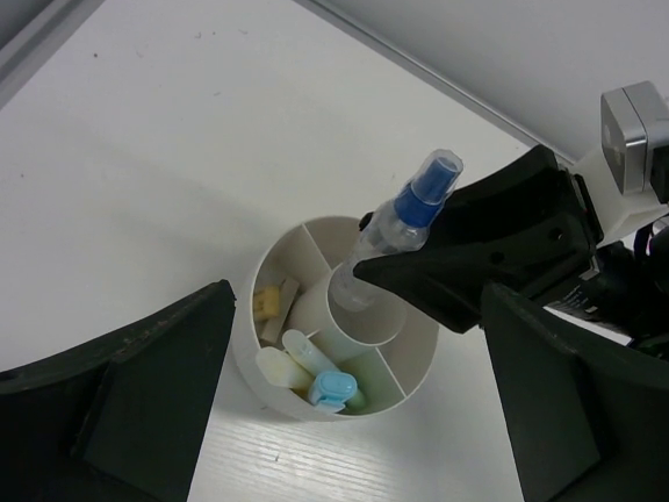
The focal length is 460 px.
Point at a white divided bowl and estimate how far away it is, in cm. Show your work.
Location: (393, 368)
Edges: (265, 253), (386, 410)
Size in pixels = √((386 - 265)² + (410 - 253)²) = 198 px
Actual size ≈ 13.9 cm
Depth = focal length × actual size / size in pixels = 460 × 13.9 / 198 = 32.3 cm
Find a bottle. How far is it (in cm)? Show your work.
Location: (398, 224)
Edges: (376, 212), (418, 248)
Size in pixels = √((418 - 376)² + (248 - 212)²) = 55 px
Actual size ≈ 3.2 cm
Depth = focal length × actual size / size in pixels = 460 × 3.2 / 55 = 26.8 cm
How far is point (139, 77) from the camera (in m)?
0.42
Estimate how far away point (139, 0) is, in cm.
45.6
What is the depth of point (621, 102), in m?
0.22
